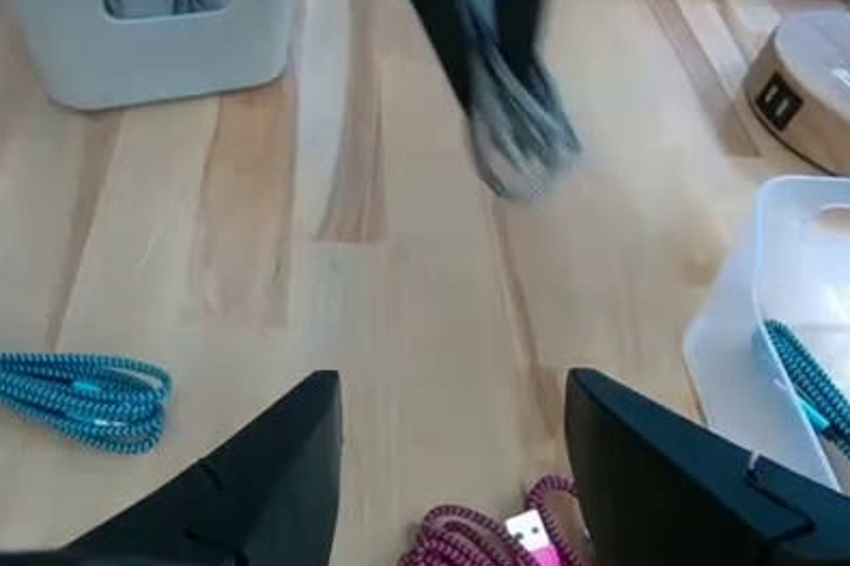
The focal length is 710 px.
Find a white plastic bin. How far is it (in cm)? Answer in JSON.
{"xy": [112, 59], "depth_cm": 32.6}
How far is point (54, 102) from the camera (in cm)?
35.2
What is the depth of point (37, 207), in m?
0.308
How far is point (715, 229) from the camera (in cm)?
35.8
